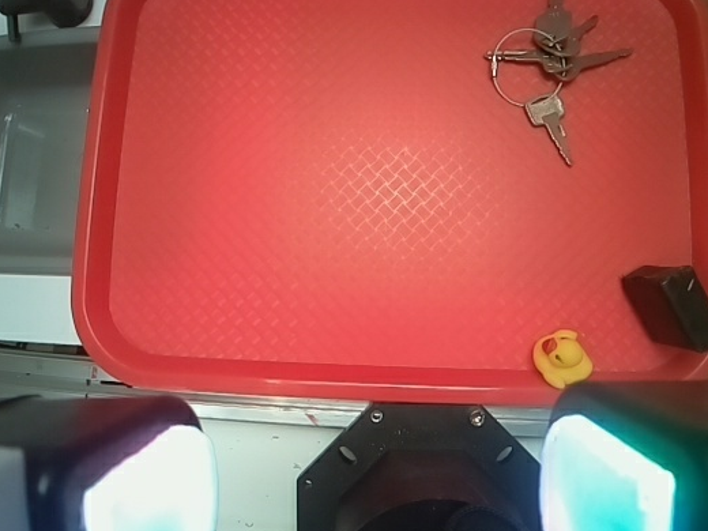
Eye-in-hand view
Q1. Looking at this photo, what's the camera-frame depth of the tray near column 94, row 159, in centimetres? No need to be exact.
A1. I'd estimate 29 centimetres.

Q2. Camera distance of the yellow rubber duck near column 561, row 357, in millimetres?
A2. Maybe 266 millimetres.

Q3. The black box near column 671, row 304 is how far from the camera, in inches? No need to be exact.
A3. I'd estimate 9 inches.

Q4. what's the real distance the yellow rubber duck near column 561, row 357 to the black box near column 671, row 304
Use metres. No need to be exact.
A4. It's about 0.07 metres.

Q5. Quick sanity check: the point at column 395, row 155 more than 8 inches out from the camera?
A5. Yes

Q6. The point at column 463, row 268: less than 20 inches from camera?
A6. Yes

